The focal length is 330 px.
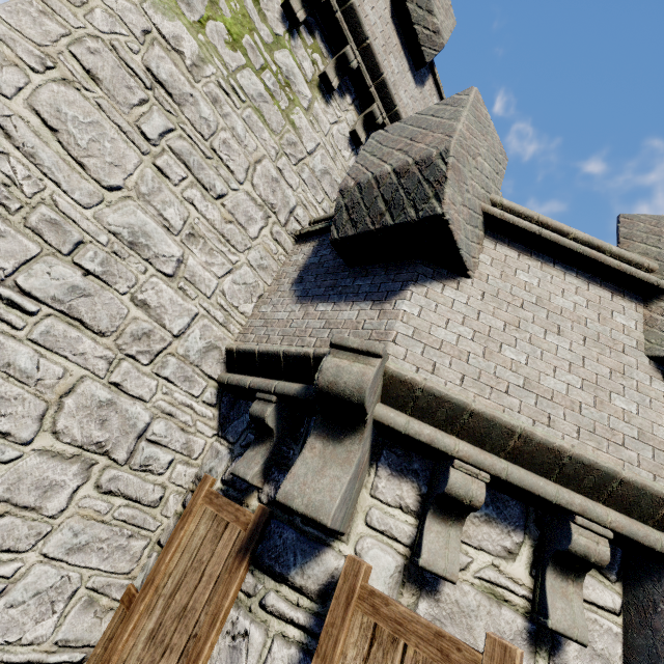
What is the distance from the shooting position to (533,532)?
2.95m

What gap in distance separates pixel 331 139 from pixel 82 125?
3.83 metres

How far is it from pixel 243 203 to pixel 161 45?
1.80 meters

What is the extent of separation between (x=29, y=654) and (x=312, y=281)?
4.38m

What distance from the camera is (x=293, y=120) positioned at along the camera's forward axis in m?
5.14

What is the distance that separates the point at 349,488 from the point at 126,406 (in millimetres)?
2451

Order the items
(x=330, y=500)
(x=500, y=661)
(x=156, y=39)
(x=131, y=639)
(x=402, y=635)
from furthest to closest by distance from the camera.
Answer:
(x=156, y=39) > (x=131, y=639) > (x=330, y=500) > (x=402, y=635) > (x=500, y=661)

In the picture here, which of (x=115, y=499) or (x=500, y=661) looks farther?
(x=115, y=499)

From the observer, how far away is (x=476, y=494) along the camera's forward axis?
2646 millimetres

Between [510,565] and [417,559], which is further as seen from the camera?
[510,565]

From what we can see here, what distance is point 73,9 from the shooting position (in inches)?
124

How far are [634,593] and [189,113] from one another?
6.52 metres

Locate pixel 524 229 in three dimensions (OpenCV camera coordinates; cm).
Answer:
(208, -110, 359)

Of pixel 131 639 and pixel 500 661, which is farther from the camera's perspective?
pixel 131 639

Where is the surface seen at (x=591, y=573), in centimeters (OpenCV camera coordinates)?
(226, 209, 288)

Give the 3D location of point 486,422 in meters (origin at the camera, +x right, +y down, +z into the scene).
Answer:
(1.31, 0.77, 2.82)

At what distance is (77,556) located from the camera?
10.2 feet

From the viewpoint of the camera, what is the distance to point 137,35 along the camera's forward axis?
3500mm

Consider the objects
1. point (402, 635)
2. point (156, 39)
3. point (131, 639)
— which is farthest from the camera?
point (156, 39)

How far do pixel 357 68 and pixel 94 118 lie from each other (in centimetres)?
474

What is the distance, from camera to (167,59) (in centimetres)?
373

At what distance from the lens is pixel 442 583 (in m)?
2.68

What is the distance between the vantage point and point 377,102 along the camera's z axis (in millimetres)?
6301
